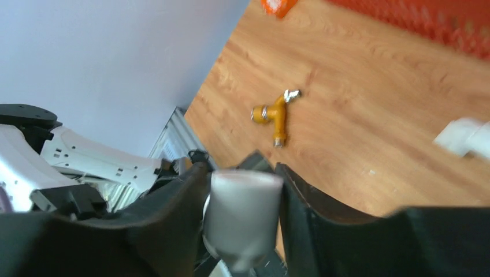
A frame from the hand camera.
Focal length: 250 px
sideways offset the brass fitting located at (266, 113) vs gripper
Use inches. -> Right 2.0 inches
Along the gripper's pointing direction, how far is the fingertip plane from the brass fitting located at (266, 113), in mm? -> 271 millimeters
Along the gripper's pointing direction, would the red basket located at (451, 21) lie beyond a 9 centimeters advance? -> Yep
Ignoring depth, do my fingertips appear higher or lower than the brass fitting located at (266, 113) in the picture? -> Lower
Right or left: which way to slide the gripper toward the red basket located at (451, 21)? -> Right
